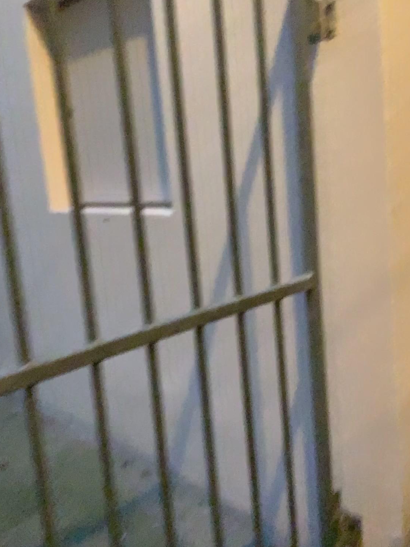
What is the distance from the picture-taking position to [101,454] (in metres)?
1.16

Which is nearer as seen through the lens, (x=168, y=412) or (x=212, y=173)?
(x=212, y=173)

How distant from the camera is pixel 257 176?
1.68m

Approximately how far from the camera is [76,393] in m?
2.60

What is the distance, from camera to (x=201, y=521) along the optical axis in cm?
190

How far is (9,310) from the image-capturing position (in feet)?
10.7

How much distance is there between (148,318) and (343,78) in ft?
3.84

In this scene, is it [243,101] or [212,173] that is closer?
[243,101]

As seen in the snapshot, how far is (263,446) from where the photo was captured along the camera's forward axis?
180 centimetres

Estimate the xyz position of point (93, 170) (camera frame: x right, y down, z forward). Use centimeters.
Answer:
(-45, -42, 241)

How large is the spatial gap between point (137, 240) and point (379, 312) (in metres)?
1.00

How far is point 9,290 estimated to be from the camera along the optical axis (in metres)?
3.26

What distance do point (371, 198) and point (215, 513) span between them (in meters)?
1.02

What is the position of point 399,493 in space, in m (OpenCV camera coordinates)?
(0.49, 0.56, 1.52)

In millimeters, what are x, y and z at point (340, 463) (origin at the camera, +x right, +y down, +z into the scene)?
(370, 517, 1645)

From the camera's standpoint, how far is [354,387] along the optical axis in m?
1.55

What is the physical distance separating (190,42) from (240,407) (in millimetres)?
1126

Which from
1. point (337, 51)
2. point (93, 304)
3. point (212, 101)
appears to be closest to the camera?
point (337, 51)

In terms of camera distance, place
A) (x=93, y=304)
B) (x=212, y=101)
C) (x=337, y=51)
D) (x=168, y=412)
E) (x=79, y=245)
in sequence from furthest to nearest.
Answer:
1. (x=93, y=304)
2. (x=168, y=412)
3. (x=212, y=101)
4. (x=337, y=51)
5. (x=79, y=245)

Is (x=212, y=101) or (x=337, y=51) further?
(x=212, y=101)

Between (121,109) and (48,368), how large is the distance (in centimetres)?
51

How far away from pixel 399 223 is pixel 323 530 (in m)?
0.92

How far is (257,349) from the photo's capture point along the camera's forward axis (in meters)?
1.76
